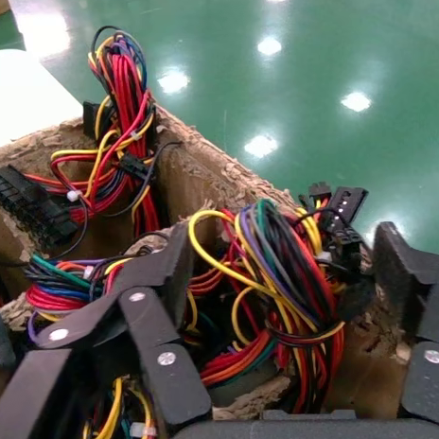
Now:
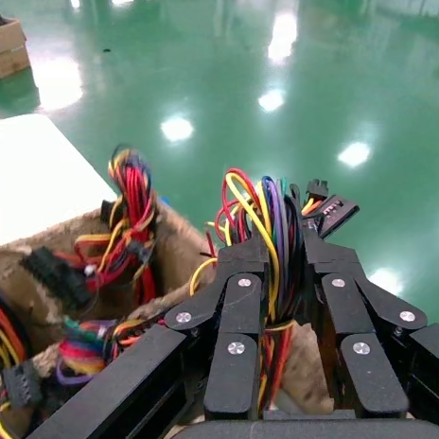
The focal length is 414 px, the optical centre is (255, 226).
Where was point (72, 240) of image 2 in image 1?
[48, 158]
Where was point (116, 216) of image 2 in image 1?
[104, 123]
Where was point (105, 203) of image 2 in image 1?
[87, 106]
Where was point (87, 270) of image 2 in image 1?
[70, 195]
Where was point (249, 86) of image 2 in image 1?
[246, 25]
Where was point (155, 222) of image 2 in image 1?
[155, 132]
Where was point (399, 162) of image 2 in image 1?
[408, 102]
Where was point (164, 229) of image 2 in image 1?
[167, 140]
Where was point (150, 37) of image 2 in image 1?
out of view
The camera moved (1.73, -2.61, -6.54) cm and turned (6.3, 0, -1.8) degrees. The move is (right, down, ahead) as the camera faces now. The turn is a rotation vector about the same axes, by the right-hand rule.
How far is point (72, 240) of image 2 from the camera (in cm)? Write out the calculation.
Match in image 1: (48, 158)
Lens distortion: small
Without the rotation = (48, 158) rotated by (-6.3, 0, 1.8) degrees = (52, 198)
Disparity in y = 198 - 240 = -42 px
Pixels from centre = 198 - 226 = -28 px
Depth = (focal length · move down - pixels from centre · move ahead) / disparity = (414 · (-2.61) - (-28) · (-6.54)) / (-42) = (-1080.54 - 183.12) / (-42) = -1263.66 / (-42) = 30.1 cm
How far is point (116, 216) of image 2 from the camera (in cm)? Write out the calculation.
Match in image 1: (104, 123)
Lens distortion: small
Without the rotation = (104, 123) rotated by (-6.3, 0, 1.8) degrees = (110, 166)
Disparity in y = 166 - 216 = -50 px
Pixels from centre = 166 - 226 = -60 px
Depth = (focal length · move down - pixels from centre · move ahead) / disparity = (414 · (-2.61) - (-60) · (-6.54)) / (-50) = (-1080.54 - 392.4) / (-50) = -1472.94 / (-50) = 29.5 cm
